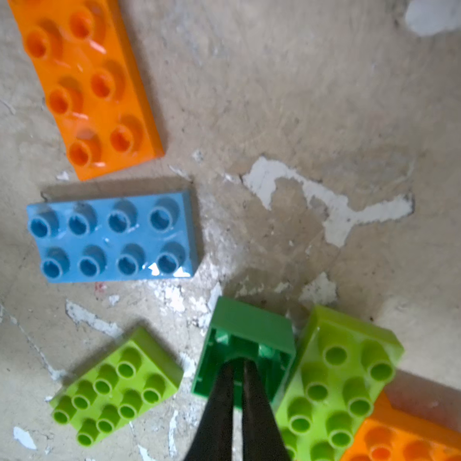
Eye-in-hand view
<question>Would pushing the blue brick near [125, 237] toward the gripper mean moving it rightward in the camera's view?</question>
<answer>Yes.</answer>
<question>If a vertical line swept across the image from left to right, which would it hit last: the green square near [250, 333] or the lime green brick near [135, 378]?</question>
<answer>The green square.</answer>
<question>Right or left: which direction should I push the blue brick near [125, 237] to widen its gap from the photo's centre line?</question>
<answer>Left.</answer>
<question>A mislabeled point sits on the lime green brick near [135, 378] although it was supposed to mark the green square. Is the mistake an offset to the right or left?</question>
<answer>Left.</answer>
